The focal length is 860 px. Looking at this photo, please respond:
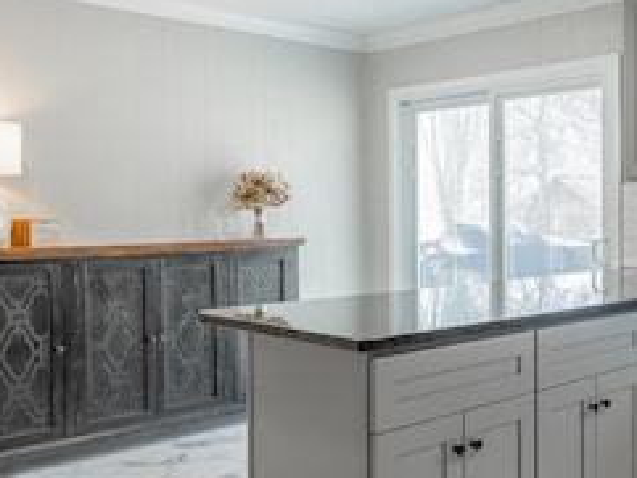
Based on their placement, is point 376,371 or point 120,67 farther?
point 120,67

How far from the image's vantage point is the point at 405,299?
9.76ft

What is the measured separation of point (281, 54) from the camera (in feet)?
19.0

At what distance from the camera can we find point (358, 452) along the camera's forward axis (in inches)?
86.5

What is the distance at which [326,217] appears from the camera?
602 centimetres

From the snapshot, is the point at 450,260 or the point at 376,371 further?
the point at 450,260

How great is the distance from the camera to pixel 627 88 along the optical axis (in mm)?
3929

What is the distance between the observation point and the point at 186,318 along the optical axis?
15.9ft

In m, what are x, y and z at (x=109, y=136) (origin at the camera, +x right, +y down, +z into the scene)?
(-1.09, -0.57, 5.12)

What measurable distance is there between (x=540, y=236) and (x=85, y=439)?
262 centimetres

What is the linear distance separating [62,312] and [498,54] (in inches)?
109

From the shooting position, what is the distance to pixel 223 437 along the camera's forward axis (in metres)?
4.91

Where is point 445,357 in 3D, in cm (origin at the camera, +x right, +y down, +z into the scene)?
(35, 32, 231)

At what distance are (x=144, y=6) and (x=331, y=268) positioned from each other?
203 cm

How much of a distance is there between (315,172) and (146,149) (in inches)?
46.4

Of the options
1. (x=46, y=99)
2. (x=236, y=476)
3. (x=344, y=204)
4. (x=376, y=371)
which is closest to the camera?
(x=376, y=371)

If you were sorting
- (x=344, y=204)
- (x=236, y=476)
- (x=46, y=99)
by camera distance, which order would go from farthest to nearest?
(x=344, y=204), (x=46, y=99), (x=236, y=476)

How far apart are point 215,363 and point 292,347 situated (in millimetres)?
2597

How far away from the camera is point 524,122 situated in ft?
16.5

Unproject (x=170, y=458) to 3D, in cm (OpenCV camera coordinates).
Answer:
(-70, 109, 456)

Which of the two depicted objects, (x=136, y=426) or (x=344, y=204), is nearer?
(x=136, y=426)

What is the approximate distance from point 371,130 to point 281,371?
3.83m

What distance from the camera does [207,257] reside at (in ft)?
16.1
